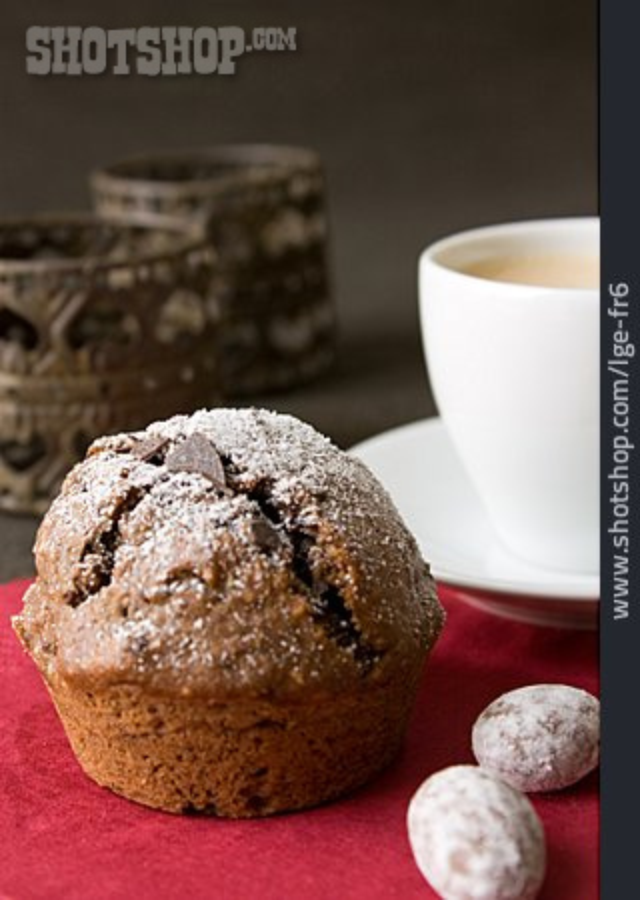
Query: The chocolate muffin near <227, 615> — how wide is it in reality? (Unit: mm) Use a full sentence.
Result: From the image, the width of the chocolate muffin near <227, 615> is estimated at 69 mm.
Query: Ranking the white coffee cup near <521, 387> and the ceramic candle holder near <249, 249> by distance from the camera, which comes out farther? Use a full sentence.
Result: Between the white coffee cup near <521, 387> and the ceramic candle holder near <249, 249>, the greater distance from the camera belongs to the ceramic candle holder.
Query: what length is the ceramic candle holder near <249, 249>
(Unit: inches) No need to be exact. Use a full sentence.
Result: Based on the photo, the length of the ceramic candle holder near <249, 249> is estimated at 3 in.
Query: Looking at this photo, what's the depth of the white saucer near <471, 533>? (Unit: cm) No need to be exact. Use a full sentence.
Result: The white saucer near <471, 533> is at a depth of 54 cm.
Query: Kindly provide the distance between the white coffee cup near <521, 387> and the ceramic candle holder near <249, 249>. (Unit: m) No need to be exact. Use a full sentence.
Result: Measured in 3D, the distance from the white coffee cup near <521, 387> to the ceramic candle holder near <249, 249> is 0.23 m.
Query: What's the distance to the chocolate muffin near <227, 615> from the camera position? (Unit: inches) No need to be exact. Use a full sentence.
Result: Measured from the camera, the chocolate muffin near <227, 615> is 16 in away.
